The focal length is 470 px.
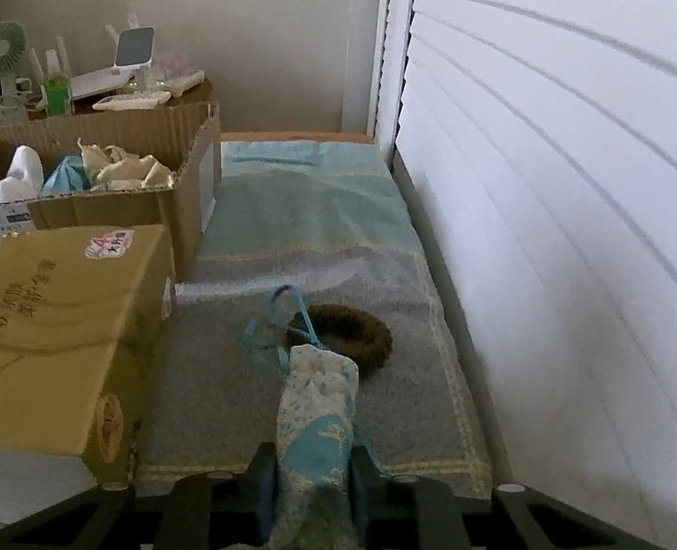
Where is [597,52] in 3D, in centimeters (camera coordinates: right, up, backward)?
(9.3, 8.4, -14.3)

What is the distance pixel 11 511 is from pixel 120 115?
0.300 meters

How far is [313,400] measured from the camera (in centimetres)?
13.5

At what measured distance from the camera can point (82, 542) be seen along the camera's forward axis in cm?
5.8

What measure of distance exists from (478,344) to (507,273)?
1.92 inches

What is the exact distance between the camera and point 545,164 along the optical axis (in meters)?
0.189

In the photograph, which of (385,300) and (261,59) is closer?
(385,300)

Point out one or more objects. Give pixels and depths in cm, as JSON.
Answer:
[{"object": "grey-and-teal towel", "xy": [330, 264], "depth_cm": 28.9}, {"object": "side table", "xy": [195, 93], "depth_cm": 84.7}, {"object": "brown hair scrunchie", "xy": [363, 336], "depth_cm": 22.3}, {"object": "patterned blue-and-white sachet", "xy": [316, 418], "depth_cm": 12.9}]

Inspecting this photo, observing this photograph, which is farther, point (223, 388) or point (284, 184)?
point (284, 184)

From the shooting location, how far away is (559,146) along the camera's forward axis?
0.582ft

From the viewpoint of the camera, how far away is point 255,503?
0.084 meters

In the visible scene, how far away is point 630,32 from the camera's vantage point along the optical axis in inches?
4.79

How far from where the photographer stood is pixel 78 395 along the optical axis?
5.29 inches

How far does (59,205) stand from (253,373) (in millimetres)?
146

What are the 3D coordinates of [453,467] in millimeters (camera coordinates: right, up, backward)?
(50, -80, -189)

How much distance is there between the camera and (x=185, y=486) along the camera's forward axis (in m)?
0.082

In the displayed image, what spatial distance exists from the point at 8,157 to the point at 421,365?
0.378m

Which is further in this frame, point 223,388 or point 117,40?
point 117,40
